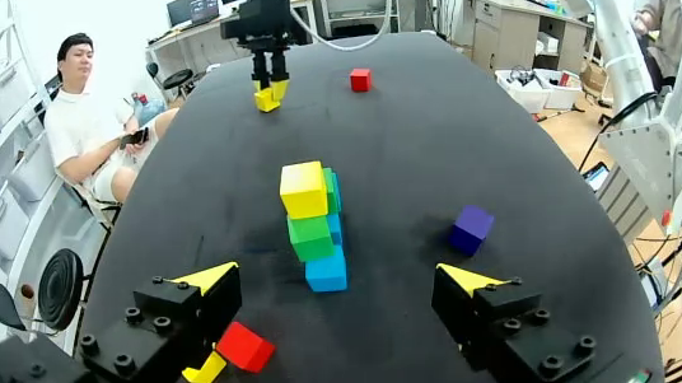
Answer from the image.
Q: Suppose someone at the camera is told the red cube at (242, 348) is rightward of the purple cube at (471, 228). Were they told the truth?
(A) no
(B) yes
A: (A) no
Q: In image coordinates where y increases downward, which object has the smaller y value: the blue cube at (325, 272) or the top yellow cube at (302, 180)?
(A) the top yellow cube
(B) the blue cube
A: (A) the top yellow cube
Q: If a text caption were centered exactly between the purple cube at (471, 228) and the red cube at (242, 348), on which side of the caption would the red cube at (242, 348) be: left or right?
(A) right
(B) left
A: (B) left
